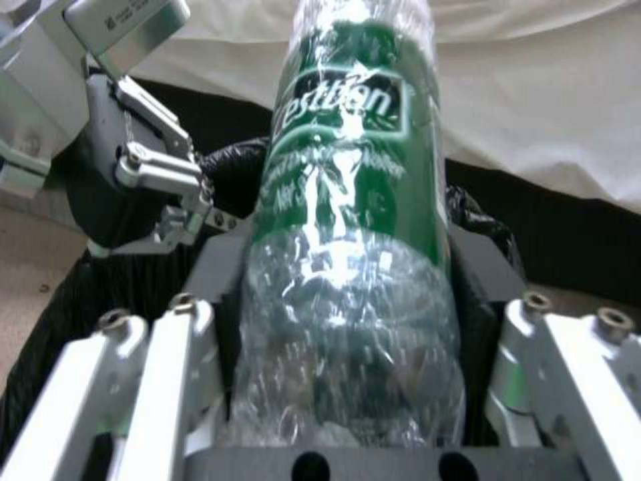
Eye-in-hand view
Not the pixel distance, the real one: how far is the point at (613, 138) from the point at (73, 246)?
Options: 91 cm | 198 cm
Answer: 91 cm
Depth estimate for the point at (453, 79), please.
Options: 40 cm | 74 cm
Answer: 40 cm
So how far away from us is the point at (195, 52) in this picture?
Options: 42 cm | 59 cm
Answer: 42 cm
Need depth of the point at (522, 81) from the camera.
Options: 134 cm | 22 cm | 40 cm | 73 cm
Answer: 40 cm
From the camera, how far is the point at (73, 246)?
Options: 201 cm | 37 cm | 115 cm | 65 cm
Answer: 65 cm
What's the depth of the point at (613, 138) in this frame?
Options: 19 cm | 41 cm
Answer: 41 cm
